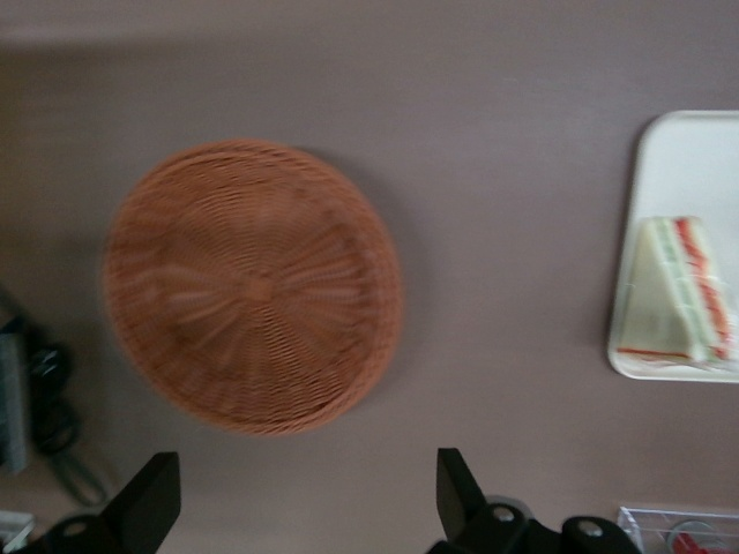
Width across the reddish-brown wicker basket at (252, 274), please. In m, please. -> Around 0.289 meters across.
